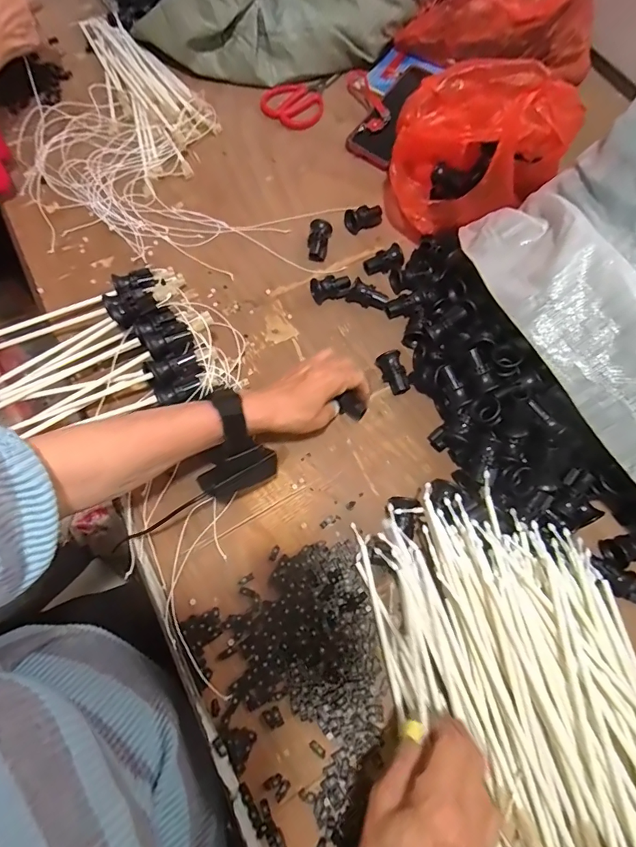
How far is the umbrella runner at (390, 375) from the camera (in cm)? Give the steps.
Endpoints: (385, 352), (399, 395)
True span ≈ 5.1 cm
Span in pixels = √((399 − 385)² + (395 − 352)²) = 45 px
Focal length ≈ 440 px
Depth = focal length × true span / span in pixels = 440 × 5.1 / 45 = 49.9 cm
